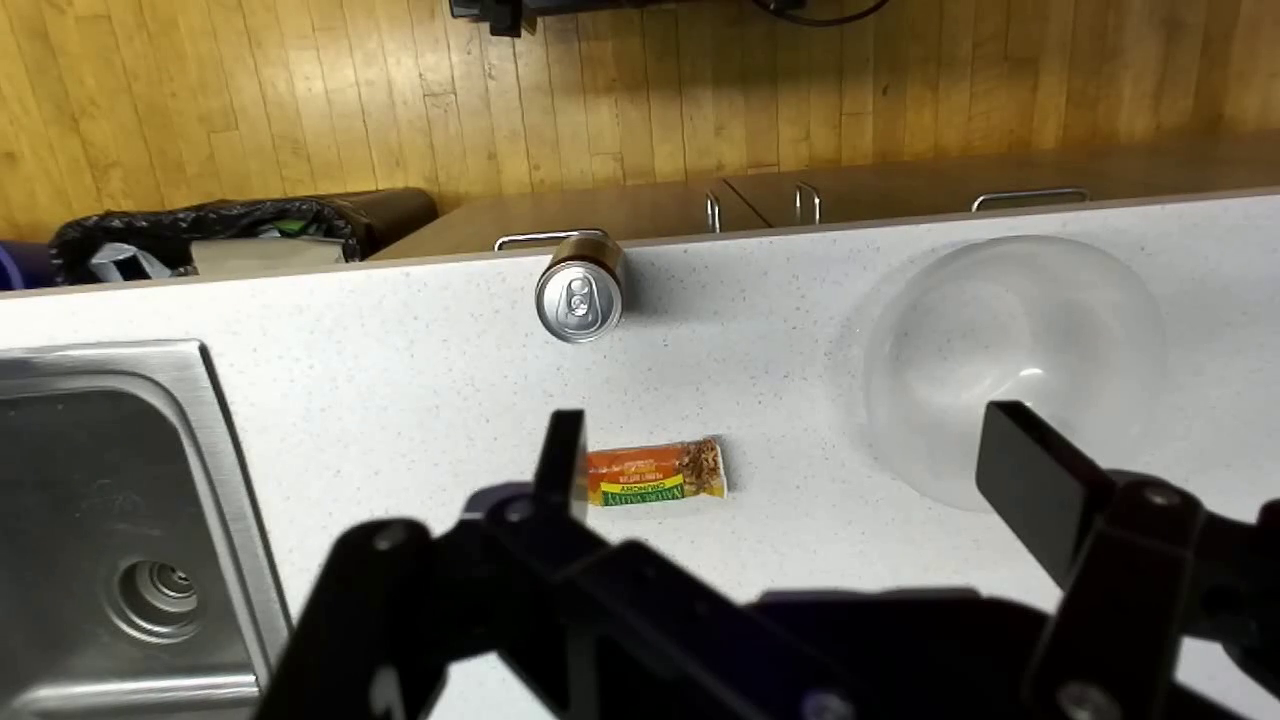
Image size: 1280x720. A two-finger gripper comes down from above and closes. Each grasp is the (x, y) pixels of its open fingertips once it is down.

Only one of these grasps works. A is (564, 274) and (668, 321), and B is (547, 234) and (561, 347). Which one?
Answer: B

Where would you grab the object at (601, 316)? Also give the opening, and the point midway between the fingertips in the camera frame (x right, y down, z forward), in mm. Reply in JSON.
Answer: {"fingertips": [[528, 269], [637, 307]], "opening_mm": 76, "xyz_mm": [-42, -42, 482]}

